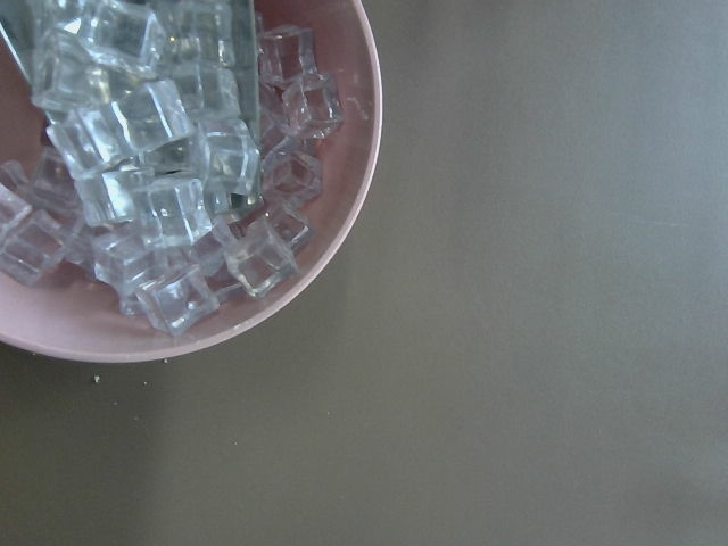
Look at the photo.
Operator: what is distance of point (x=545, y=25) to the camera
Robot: 0.33 m
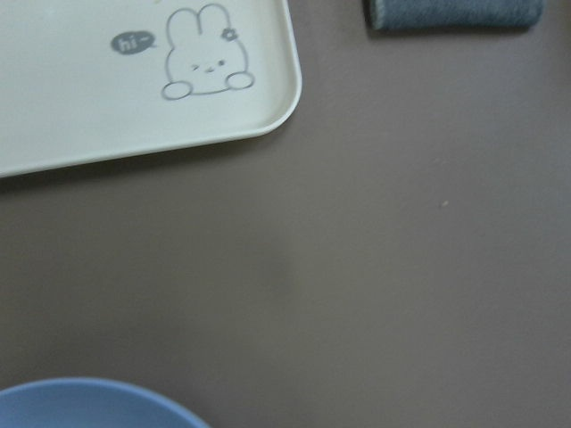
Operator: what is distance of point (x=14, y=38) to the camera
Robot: 0.26 m
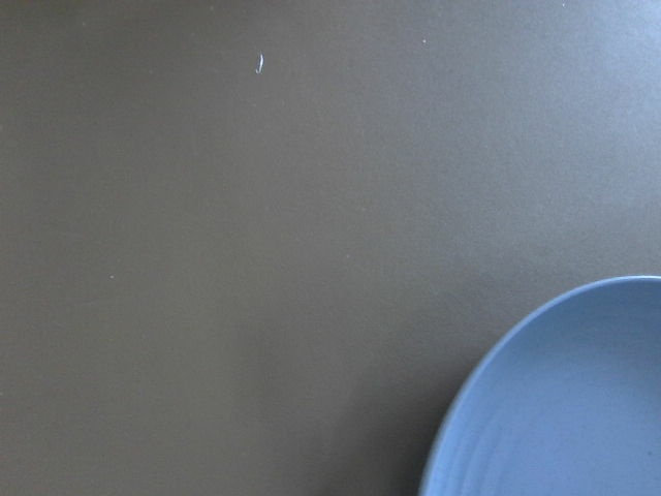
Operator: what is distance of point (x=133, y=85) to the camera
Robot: 0.20 m
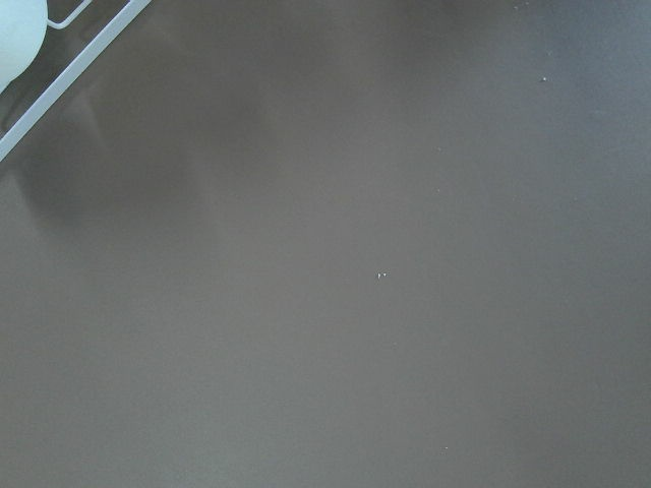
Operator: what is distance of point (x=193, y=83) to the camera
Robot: 0.33 m
